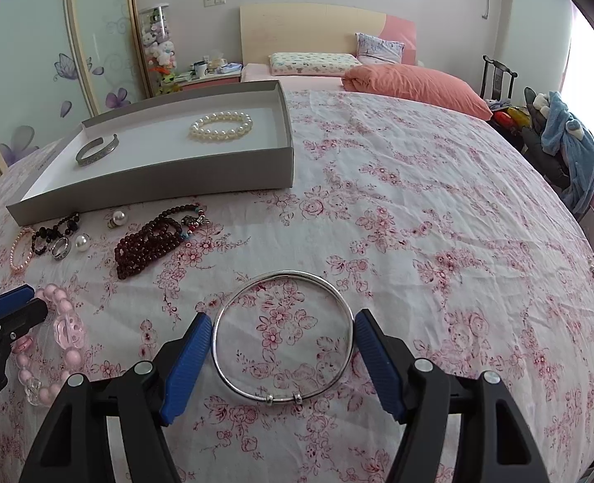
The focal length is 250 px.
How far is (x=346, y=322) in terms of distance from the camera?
0.403ft

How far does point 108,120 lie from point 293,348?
410mm

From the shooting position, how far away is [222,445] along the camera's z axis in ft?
0.266

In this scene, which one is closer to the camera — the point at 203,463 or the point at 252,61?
the point at 203,463

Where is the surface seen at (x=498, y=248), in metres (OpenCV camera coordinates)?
(0.163, 0.004, 0.158)

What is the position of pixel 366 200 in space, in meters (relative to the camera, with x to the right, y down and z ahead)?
(0.052, -0.031, 0.183)

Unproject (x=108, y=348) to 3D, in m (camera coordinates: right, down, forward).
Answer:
(-0.104, 0.059, 0.103)

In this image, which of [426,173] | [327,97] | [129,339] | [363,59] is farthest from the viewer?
[363,59]

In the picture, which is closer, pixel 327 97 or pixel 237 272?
pixel 237 272

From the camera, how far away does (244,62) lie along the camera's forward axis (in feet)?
5.440

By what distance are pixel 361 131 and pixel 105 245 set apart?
273 mm

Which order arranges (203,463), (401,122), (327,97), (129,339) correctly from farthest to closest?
(327,97), (401,122), (129,339), (203,463)

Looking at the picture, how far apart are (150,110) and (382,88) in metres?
0.952

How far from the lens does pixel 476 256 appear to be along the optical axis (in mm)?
152

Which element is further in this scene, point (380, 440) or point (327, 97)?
point (327, 97)

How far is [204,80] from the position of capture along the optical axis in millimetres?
1514

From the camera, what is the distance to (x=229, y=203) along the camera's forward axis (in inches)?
6.96

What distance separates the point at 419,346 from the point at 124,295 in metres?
0.170

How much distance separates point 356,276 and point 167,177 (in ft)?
0.470

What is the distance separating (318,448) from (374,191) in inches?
6.84

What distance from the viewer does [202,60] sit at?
161.5 cm

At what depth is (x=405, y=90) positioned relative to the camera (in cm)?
89.1

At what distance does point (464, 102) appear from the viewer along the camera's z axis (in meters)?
0.886
